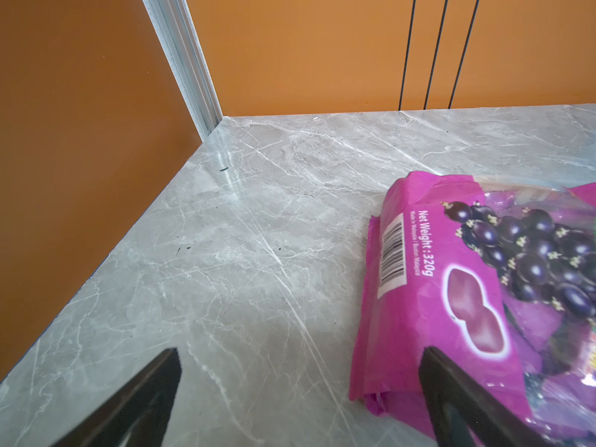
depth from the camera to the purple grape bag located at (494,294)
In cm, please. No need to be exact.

12 cm, roughly.

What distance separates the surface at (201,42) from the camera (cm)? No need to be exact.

Looks like 40 cm.

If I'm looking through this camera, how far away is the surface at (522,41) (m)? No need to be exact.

0.32 m.

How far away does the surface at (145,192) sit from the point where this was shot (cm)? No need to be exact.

Estimated at 35 cm.

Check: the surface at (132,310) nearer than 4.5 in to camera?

no

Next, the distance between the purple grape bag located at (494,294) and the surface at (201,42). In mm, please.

That's roughly 487 mm.

